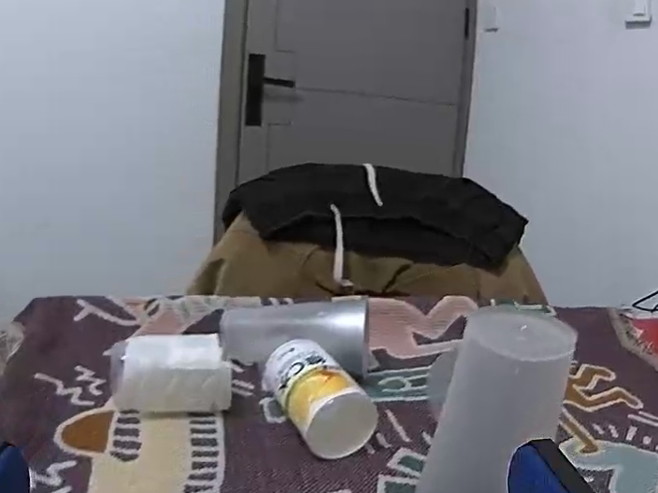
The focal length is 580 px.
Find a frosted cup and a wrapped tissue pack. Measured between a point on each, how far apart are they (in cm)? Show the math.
Frosted cup: at (485, 467), depth ≈ 25.8 cm
Wrapped tissue pack: at (174, 373), depth ≈ 48.2 cm
Offset in the image plane ≈ 18.6 cm
Depth offset = 48.2 - 25.8 = 22.4 cm
Straight-line distance = sqrt(offset in the image plane^2 + depth offset^2) = sqrt(18.6^2 + 22.4^2) = 29.1 cm
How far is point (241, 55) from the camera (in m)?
1.758
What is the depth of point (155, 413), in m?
0.504
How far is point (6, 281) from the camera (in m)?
1.855
